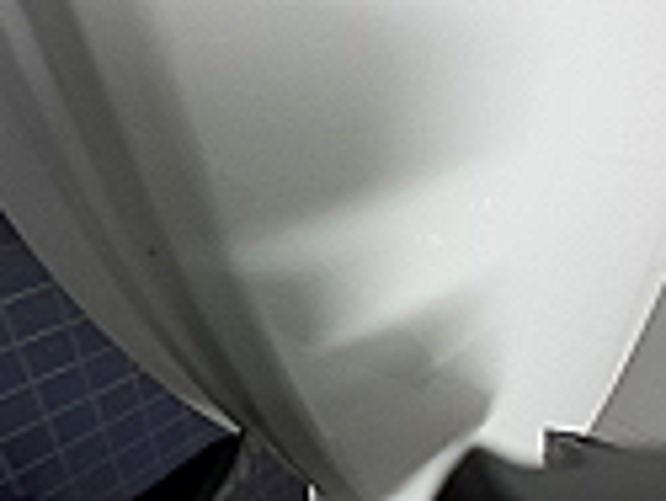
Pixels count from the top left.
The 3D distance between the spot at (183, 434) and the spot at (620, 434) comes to 0.518 m.
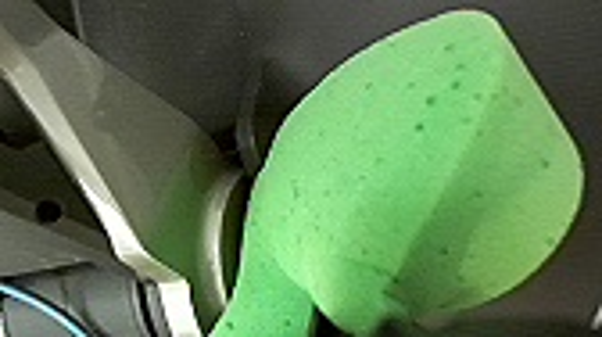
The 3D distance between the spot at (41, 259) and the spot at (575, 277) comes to 0.258 m.
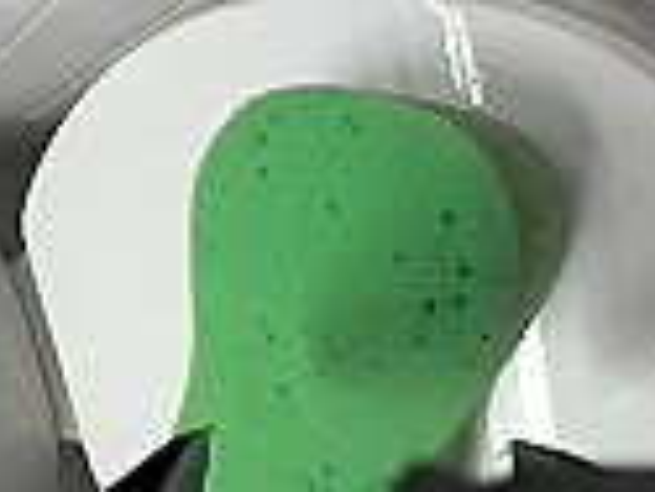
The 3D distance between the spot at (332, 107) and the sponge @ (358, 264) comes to 0.047 m.
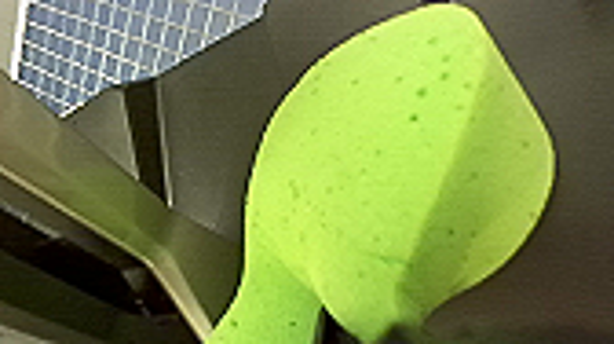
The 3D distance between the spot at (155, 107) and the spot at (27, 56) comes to 0.753 m.
